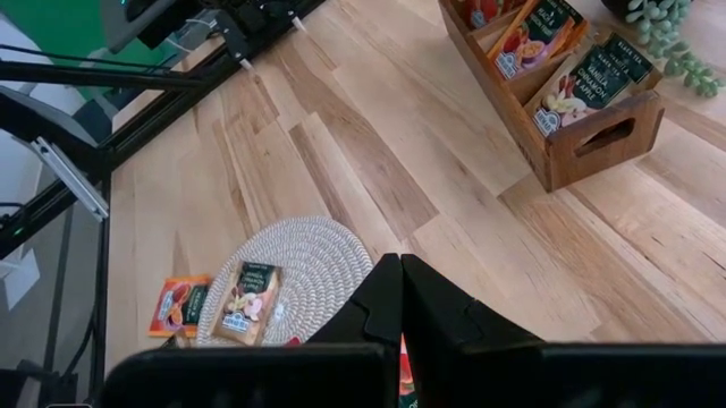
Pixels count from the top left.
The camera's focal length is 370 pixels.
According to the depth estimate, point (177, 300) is 0.40 meters from the camera.
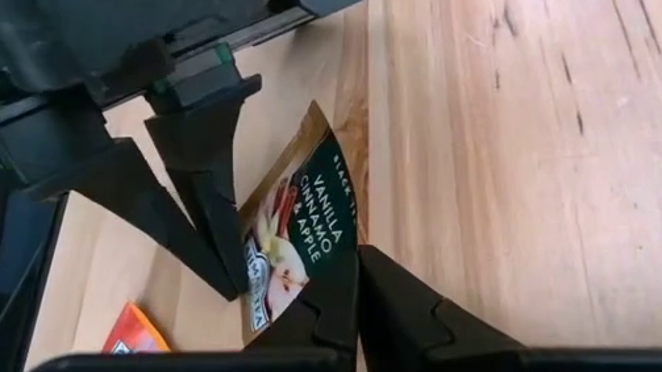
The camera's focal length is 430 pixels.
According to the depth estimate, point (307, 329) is 0.06 meters from the camera.
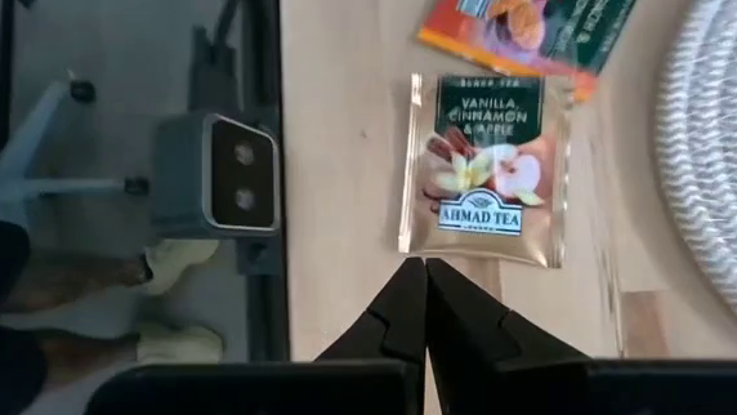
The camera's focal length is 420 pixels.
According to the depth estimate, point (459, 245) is 0.17 meters from the camera.
